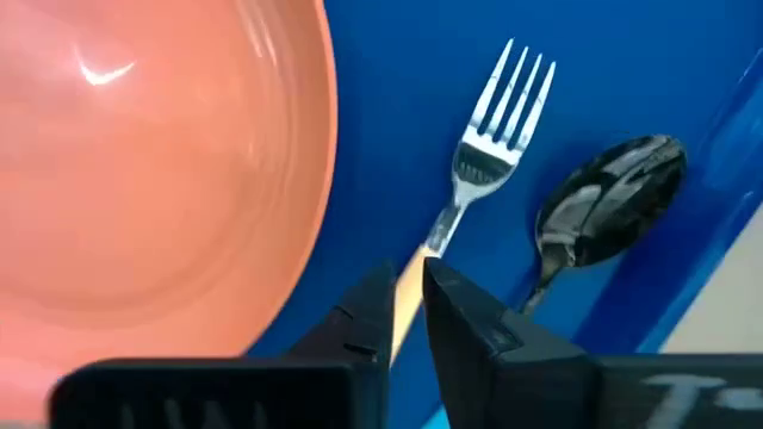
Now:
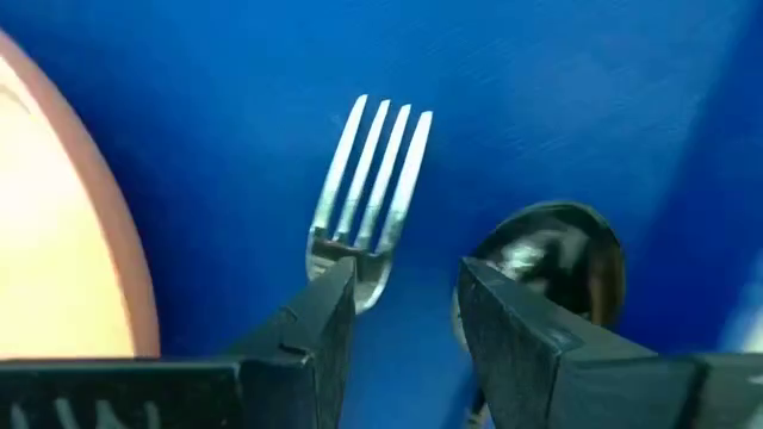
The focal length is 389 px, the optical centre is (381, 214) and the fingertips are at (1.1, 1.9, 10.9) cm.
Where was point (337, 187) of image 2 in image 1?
[487, 109]
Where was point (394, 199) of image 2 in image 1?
[524, 125]
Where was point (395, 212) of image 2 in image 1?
[524, 134]
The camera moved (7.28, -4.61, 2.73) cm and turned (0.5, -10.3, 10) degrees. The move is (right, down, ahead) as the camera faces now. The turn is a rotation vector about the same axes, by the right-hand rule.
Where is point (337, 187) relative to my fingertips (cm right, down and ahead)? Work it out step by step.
Match in image 1: (487, 109)
Lens distortion: small
With the camera's turn undone = (487, 109) rotated by (-0.5, 10.3, -10) degrees = (545, 82)
Shift in x = 545 − 337 = 208 px
Pixels from centre = 545 − 381 = 164 px
Depth = (focal length × move right − pixels from centre × move ahead) / shift = (389 × 7.28 − 164 × 2.73) / 208 = (2831.92 − 447.72) / 208 = 2384.2 / 208 = 11.5 cm
Right of the camera = (x − centre x) × depth / focal length = (337 − 381) × 11.5 / 389 = -1.3 cm
Down from the camera = (y − centre y) × depth / focal length = (187 − 214) × 11.5 / 389 = -0.8 cm
From the fingertips = (right, down, depth) − fingertips = (-1.3, -0.8, 11.5) − (1.1, 1.9, 10.9) = (-2.4, -2.7, 0.6) cm
Is that point where the fingertips would close? no
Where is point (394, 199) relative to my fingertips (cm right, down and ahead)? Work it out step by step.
Match in image 1: (524, 125)
Lens distortion: small
With the camera's turn undone = (524, 125) rotated by (-0.5, 10.3, -10) degrees = (590, 89)
Shift in x = 590 − 394 = 196 px
Pixels from centre = 590 − 381 = 209 px
Depth = (focal length × move right − pixels from centre × move ahead) / shift = (389 × 7.28 − 209 × 2.73) / 196 = (2831.92 − 570.57) / 196 = 2261.35 / 196 = 11.5 cm
Right of the camera = (x − centre x) × depth / focal length = (394 − 381) × 11.5 / 389 = 0.4 cm
Down from the camera = (y − centre y) × depth / focal length = (199 − 214) × 11.5 / 389 = -0.4 cm
From the fingertips = (right, down, depth) − fingertips = (0.4, -0.4, 11.5) − (1.1, 1.9, 10.9) = (-0.7, -2.3, 0.6) cm
Is that point where the fingertips would close? no
